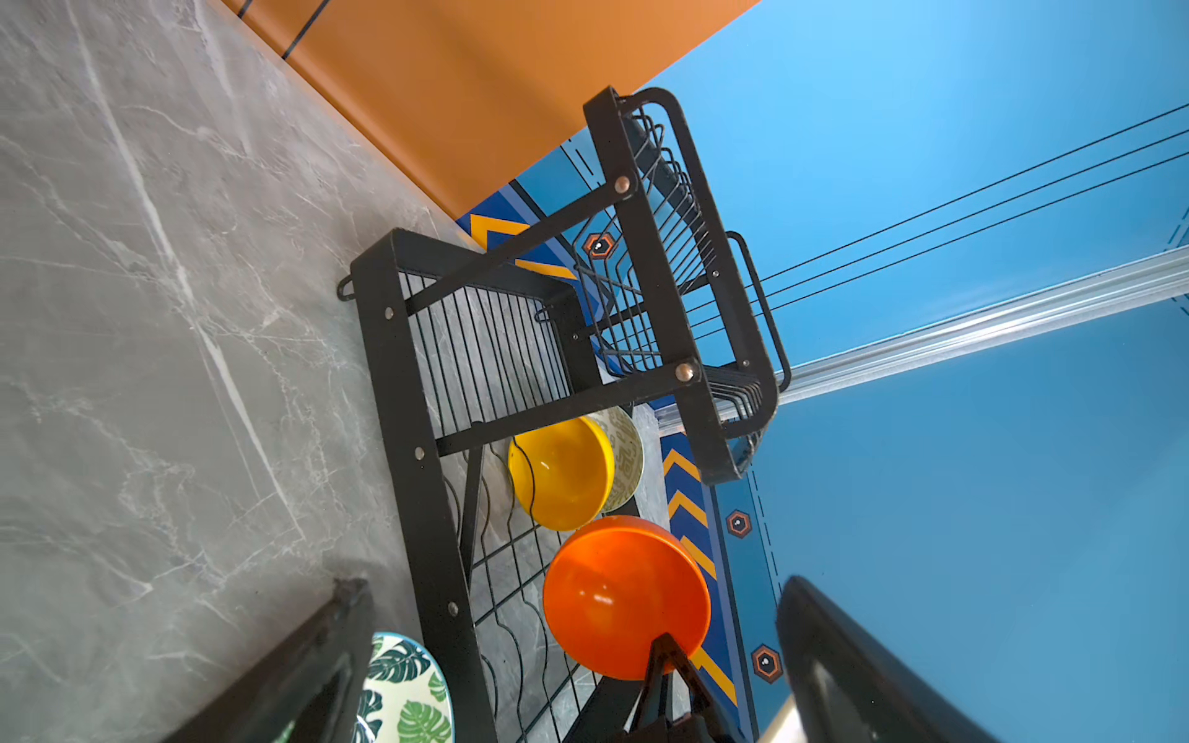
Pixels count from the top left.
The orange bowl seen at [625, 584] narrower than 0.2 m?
yes

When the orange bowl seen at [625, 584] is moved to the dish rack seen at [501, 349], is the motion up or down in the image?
up

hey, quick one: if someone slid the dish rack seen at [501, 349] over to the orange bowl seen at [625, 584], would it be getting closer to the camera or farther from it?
closer

